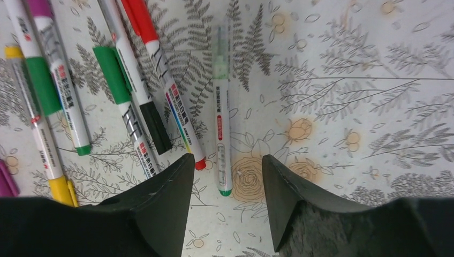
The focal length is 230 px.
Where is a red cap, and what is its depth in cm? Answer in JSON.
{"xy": [136, 19], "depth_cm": 15.5}
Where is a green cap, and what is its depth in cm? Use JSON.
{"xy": [37, 64], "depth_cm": 16.1}
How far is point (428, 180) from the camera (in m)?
0.195
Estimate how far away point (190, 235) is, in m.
0.205
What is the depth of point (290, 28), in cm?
16.7
